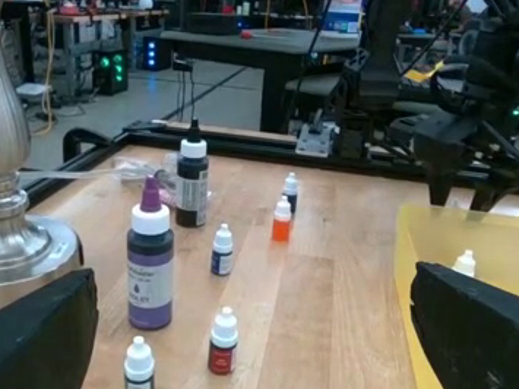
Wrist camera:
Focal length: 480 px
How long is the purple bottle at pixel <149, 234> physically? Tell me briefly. About 4.5in.
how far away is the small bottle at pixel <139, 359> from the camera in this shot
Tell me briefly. Roughly 11.1in.
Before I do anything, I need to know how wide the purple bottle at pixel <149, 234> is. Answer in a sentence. I'd say 1.3in.
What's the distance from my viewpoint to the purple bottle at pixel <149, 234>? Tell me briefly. Looks like 13.0in.
